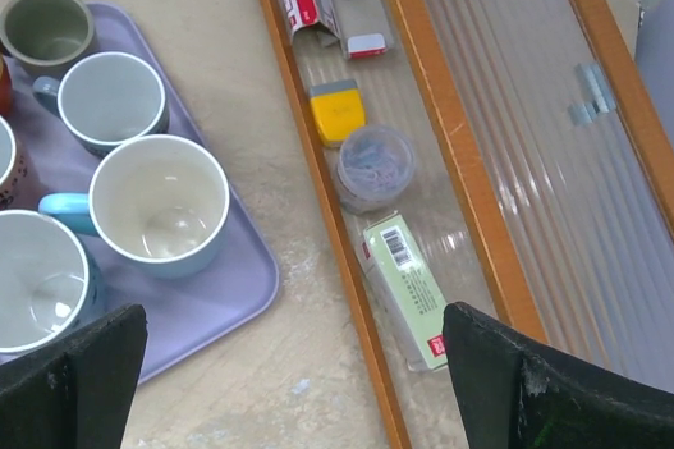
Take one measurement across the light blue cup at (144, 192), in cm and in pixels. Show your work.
Physical size ≈ 8.6 cm
Endpoints: (99, 167), (222, 236)
Apparent size = √((222 − 99)² + (236 − 167)²) = 141 px
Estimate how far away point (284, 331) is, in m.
0.399
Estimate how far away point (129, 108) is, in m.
0.376
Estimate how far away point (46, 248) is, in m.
0.325
